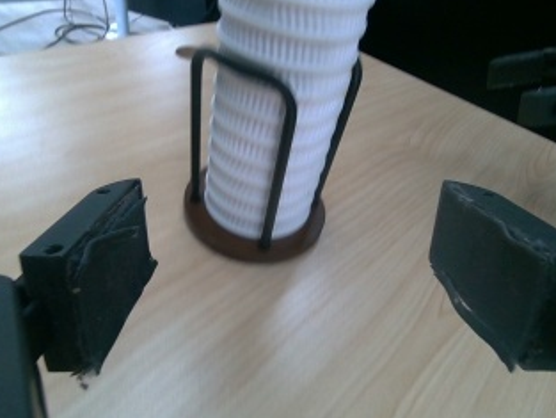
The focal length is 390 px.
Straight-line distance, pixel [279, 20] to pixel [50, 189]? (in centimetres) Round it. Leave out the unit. 21
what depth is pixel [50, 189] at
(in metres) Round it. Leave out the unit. 0.28
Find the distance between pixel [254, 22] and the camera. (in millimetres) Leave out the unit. 173
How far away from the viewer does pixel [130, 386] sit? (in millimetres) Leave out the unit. 187
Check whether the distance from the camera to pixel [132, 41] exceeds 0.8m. No
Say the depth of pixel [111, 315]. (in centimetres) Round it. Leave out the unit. 8
